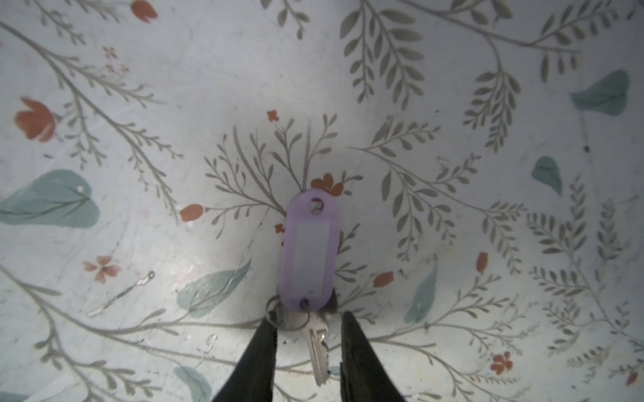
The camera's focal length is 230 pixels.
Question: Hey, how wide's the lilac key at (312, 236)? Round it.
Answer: 0.02 m.

